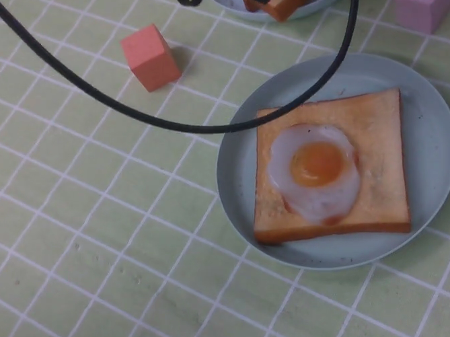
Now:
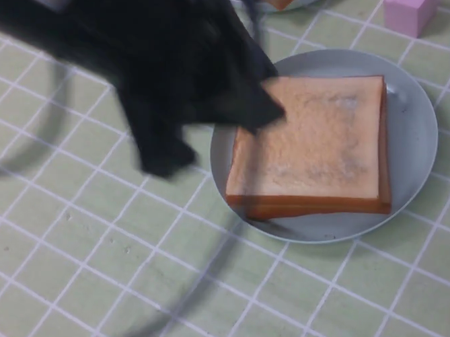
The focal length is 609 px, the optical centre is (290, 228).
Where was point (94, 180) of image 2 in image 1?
[101, 207]
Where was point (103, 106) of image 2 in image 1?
[106, 127]
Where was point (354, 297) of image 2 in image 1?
[376, 325]
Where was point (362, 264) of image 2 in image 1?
[383, 288]
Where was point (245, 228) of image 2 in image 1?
[258, 254]
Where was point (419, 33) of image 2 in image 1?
[433, 29]
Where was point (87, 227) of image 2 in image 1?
[96, 258]
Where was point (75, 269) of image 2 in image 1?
[86, 302]
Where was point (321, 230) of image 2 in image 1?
[337, 252]
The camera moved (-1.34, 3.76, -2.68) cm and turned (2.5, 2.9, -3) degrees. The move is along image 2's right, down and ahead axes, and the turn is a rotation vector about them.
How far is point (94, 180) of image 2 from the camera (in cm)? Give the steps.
In image 1: (101, 207)
Lens distortion: small
With the camera's turn undone = (101, 207) rotated by (-2.5, -2.9, 3) degrees = (68, 223)
Parallax in y = 223 - 180 = 43 px
Pixels from centre = 223 - 228 = -5 px
Depth = (focal length · move down - pixels from centre · move ahead) / parallax = (609 · 3.76 - (-5) · (-2.68)) / 43 = (2289.84 - 13.4) / 43 = 2276.44 / 43 = 52.9 cm
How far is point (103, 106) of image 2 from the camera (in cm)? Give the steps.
In image 1: (106, 127)
Lens distortion: small
With the camera's turn undone = (106, 127) rotated by (-2.5, -2.9, 3) degrees = (78, 142)
Parallax in y = 142 - 106 = 36 px
Pixels from centre = 142 - 228 = -86 px
Depth = (focal length · move down - pixels from centre · move ahead) / parallax = (609 · 3.76 - (-86) · (-2.68)) / 36 = (2289.84 - 230.48) / 36 = 2059.36 / 36 = 57.2 cm
